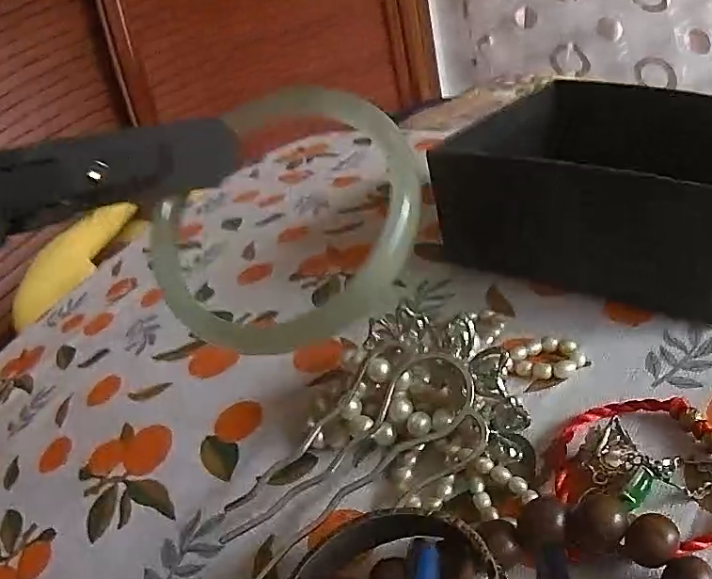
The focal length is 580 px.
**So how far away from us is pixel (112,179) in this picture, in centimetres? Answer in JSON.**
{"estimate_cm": 12.7}

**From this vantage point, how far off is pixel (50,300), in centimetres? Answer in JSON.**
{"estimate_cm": 52.7}

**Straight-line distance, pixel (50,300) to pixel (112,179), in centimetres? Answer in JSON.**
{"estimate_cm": 47.3}

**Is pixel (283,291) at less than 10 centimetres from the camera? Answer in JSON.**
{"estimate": false}

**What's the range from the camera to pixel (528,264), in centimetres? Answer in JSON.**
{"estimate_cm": 23.2}

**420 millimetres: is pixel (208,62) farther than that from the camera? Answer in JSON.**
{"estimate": true}

